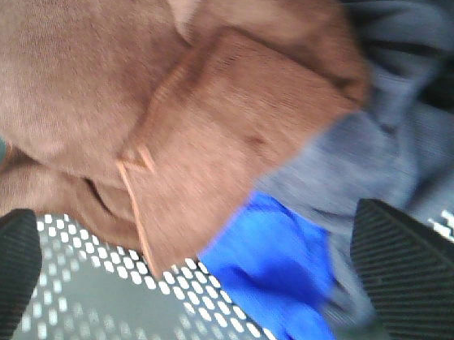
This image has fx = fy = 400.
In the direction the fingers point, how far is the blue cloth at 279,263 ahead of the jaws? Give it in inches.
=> 4.1 in
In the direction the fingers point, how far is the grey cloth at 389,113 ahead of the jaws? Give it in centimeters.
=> 9.4 cm
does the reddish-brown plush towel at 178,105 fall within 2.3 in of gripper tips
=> No
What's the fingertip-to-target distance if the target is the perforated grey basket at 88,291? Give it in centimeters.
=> 16.5 cm
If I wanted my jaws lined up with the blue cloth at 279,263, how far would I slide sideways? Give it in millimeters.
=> 57 mm to the right
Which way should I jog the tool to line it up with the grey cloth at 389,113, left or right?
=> Right
